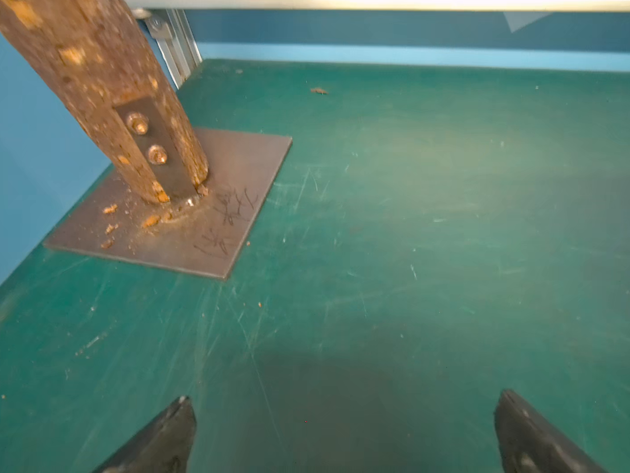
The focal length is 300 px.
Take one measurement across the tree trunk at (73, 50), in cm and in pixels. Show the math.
Actual span: about 5.3 cm
Edge pixels: (42, 78), (126, 5)
Apparent span = sqrt((126 - 42)^2 + (78 - 5)^2) = 111 px
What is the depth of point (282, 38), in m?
0.356
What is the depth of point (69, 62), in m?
0.145
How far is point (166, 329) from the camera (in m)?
0.168
